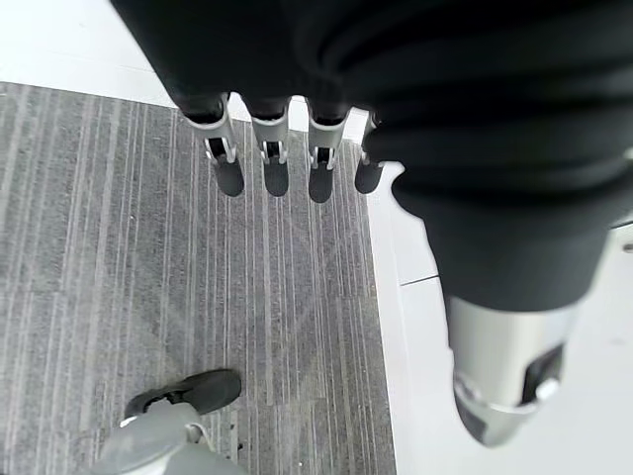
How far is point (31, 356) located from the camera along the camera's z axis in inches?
20.10

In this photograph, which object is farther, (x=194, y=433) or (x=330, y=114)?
(x=194, y=433)

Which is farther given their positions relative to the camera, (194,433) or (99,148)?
(99,148)

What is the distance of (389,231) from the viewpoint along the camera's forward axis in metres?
0.722

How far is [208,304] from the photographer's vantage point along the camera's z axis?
0.625 m

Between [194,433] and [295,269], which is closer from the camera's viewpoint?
[194,433]

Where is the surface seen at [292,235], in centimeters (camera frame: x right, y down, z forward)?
(-7.5, -4.8, 72.8)

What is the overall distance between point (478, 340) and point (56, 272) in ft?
2.333

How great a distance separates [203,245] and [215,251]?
27mm

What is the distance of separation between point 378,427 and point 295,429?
0.619ft

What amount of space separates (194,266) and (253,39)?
2.060 feet

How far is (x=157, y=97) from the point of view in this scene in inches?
26.87

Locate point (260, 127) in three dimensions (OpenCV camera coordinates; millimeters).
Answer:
(-30, -61, 146)

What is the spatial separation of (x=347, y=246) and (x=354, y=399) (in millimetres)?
351

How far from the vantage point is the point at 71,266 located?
22.22 inches

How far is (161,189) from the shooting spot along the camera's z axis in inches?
25.73

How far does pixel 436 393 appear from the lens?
558 mm

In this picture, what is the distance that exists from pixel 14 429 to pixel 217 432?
1.027 feet

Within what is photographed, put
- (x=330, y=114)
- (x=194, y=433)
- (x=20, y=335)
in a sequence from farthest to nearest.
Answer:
(x=20, y=335), (x=194, y=433), (x=330, y=114)

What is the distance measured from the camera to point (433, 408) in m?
0.563

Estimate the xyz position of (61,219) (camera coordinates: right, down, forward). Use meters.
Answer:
(-0.494, -0.068, 0.578)

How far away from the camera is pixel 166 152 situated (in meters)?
0.677

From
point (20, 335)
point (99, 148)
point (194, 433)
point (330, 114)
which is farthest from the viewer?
point (99, 148)
